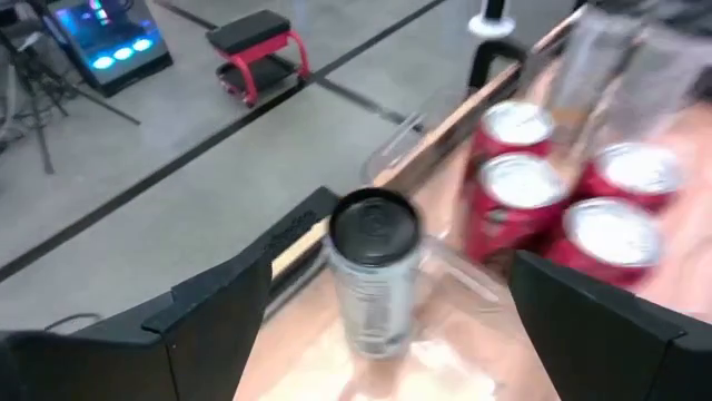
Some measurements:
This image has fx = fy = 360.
### The red can located at (631, 173) on the left side of the tool?
no

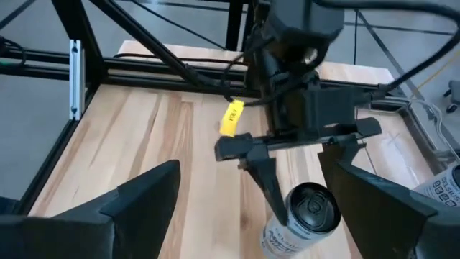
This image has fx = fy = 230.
### The can located at (313, 212) on the left side of the tool?
no

